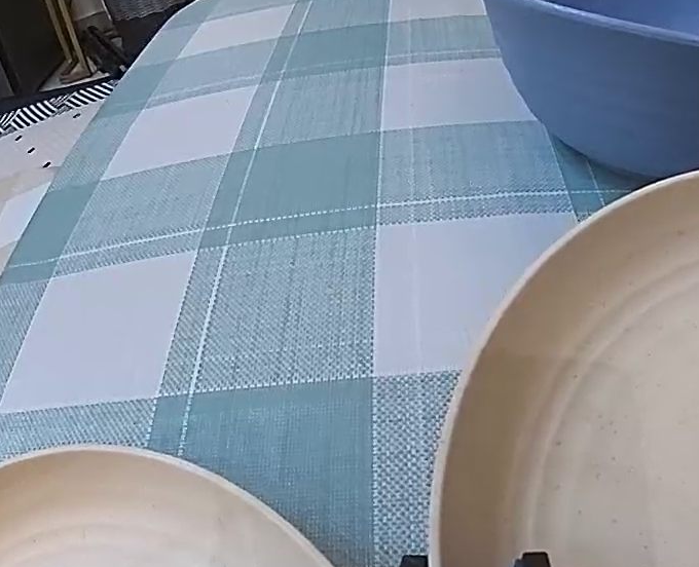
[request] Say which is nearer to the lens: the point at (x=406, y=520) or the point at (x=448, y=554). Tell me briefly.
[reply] Going with the point at (x=448, y=554).
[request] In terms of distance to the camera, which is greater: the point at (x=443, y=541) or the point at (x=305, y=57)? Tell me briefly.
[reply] Probably the point at (x=305, y=57).
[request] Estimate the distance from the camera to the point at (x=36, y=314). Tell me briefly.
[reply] 30 centimeters from the camera.
